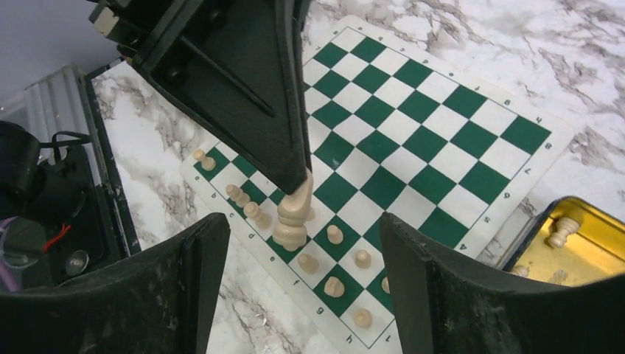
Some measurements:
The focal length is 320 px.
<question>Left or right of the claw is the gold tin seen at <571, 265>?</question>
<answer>right</answer>
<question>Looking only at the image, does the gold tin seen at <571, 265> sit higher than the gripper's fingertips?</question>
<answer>no</answer>
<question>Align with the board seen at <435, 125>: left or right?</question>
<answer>right</answer>
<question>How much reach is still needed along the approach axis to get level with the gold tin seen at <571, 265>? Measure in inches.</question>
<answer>about 1.6 in</answer>
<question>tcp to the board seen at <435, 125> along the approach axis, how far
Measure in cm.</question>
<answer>about 20.2 cm</answer>
